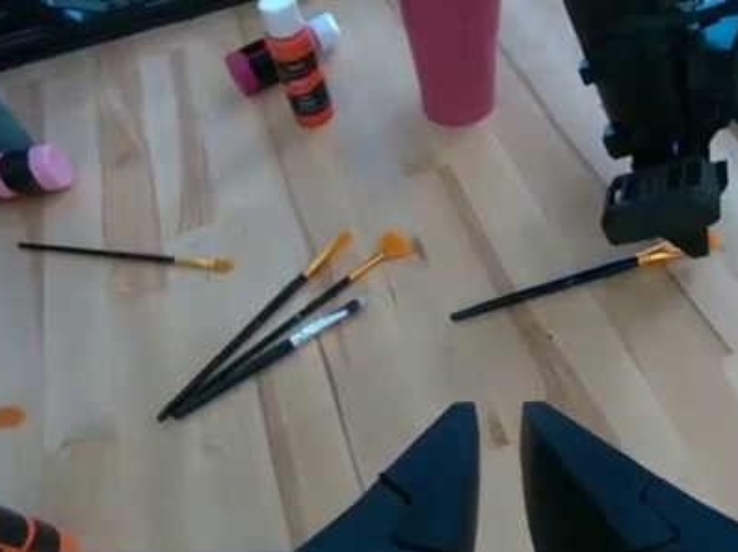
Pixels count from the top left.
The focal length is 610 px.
1. Is the orange bottle located at (290, 36)'s pixel column index in the image lower than the pink cup located at (450, 101)'s?
yes
2. Suppose the photo is turned upside down. Does the paintbrush located at (342, 238) end up nearer the top than the pink cup located at (450, 101)?
yes
3. Should a hand pushing the orange bottle located at (290, 36) toward the gripper rest on its left side, camera's view?
yes
